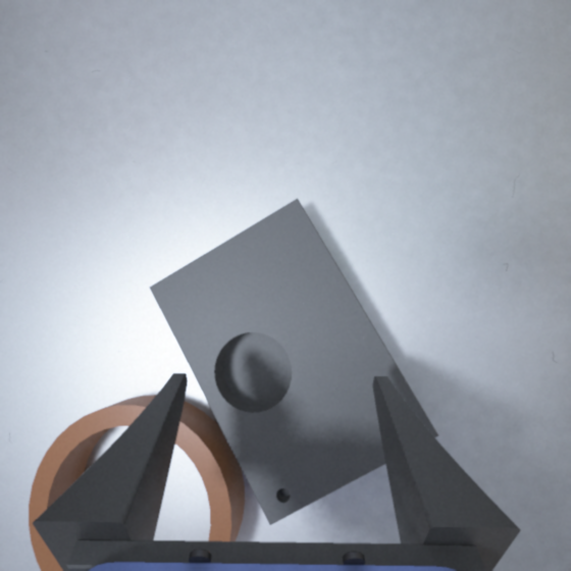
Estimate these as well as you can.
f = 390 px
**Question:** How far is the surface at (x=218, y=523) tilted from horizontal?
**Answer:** 0°

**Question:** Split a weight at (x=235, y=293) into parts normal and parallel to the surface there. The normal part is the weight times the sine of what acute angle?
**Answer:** 90°

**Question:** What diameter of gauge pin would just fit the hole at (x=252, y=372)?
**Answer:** 4 centimetres

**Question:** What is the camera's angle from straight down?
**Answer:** 9°

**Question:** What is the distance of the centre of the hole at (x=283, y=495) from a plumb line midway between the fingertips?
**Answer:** 5 centimetres

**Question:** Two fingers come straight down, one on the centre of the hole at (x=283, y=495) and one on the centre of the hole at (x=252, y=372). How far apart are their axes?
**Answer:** 5 centimetres

